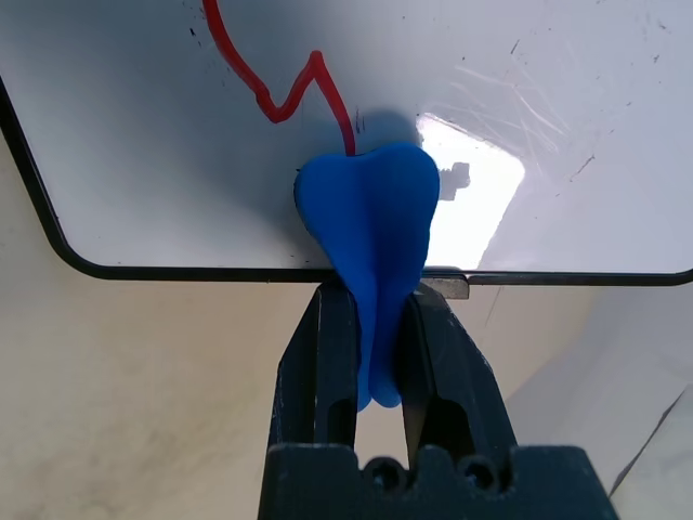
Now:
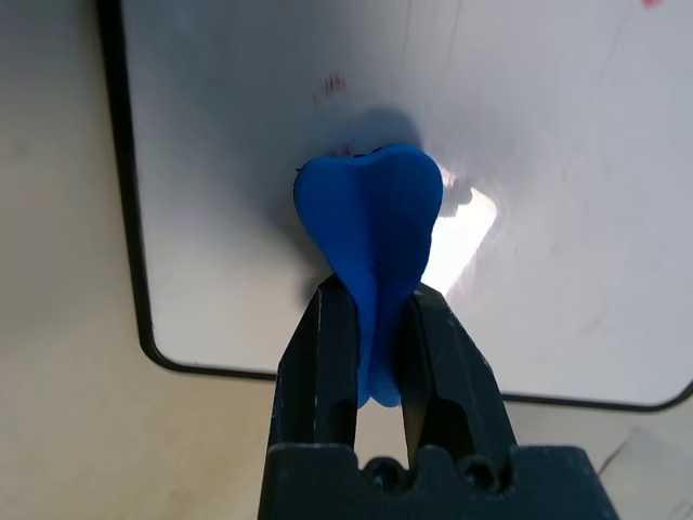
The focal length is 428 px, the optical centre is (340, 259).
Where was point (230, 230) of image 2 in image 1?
[111, 85]
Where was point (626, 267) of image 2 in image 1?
[611, 87]
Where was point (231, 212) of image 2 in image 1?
[107, 61]
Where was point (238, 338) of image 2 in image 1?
[159, 231]
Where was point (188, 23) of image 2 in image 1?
out of view
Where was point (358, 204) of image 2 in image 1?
moved
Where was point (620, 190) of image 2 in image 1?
out of view
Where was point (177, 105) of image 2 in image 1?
out of view
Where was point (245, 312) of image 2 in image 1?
[158, 196]
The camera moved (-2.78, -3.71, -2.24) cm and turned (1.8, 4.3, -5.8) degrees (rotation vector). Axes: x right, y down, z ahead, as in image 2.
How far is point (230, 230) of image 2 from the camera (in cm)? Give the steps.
Match in image 1: (111, 85)
Lens distortion: small
Corrected for the turn = (111, 85) rotated by (-1.8, -4.3, 5.8) degrees = (90, 69)
Disparity in y = 69 - 230 = -161 px
Pixels from centre = 69 - 259 = -190 px
Depth = (focal length × move down - pixels from centre × move ahead) / disparity = (428 × (-3.71) - (-190) × (-2.24)) / (-161) = (-1587.88 - 425.6) / (-161) = -2013.48 / (-161) = 12.5 cm
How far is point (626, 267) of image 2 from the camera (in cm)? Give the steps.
Match in image 1: (611, 87)
Lens distortion: small
Corrected for the turn = (611, 87) rotated by (-1.8, -4.3, 5.8) degrees = (580, 135)
Disparity in y = 135 - 267 = -132 px
Pixels from centre = 135 - 259 = -124 px
Depth = (focal length × move down - pixels from centre × move ahead) / disparity = (428 × (-3.71) - (-124) × (-2.24)) / (-132) = (-1587.88 - 277.76) / (-132) = -1865.64 / (-132) = 14.1 cm
